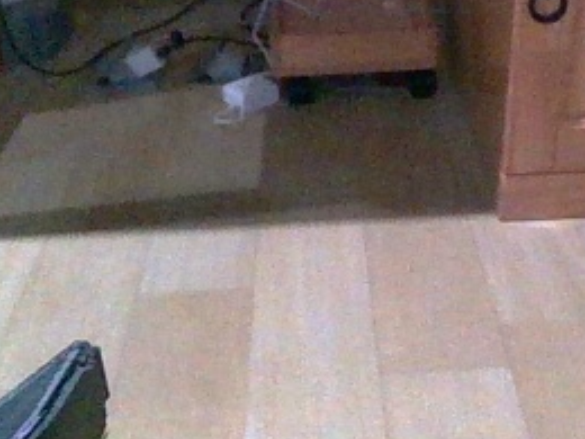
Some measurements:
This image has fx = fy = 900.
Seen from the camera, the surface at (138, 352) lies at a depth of 94.7 centimeters.
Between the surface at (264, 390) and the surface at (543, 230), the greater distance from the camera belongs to the surface at (543, 230).
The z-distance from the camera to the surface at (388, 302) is 98.2 centimeters.
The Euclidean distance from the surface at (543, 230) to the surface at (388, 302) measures 22.9 centimeters.
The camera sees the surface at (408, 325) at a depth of 95.3 centimeters.
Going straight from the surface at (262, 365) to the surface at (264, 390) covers 3.6 centimeters.
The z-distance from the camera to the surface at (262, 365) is 91.7 centimeters.
